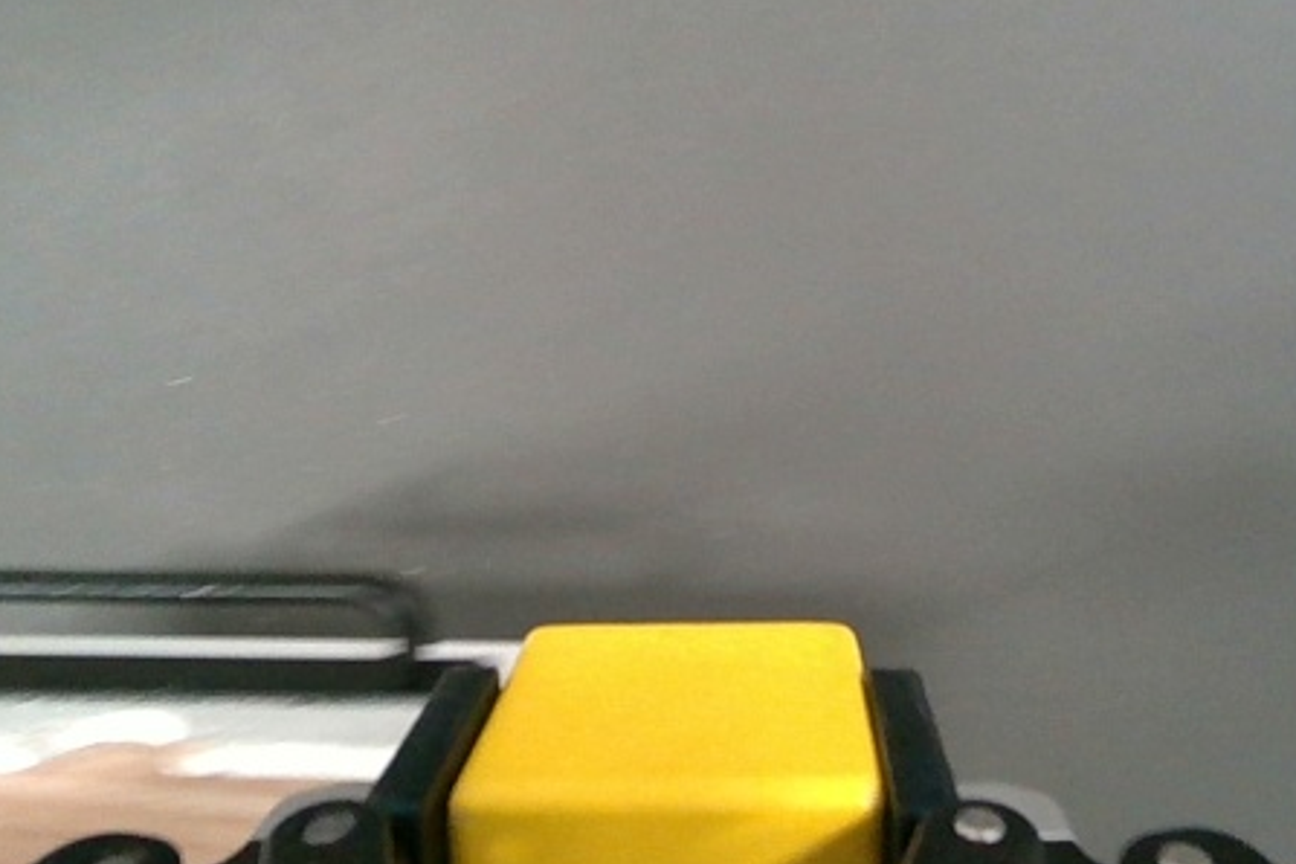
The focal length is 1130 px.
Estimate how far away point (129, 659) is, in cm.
35.1
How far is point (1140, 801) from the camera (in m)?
0.49
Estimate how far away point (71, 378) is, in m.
0.48
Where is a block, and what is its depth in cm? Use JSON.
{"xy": [671, 804], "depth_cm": 11.8}
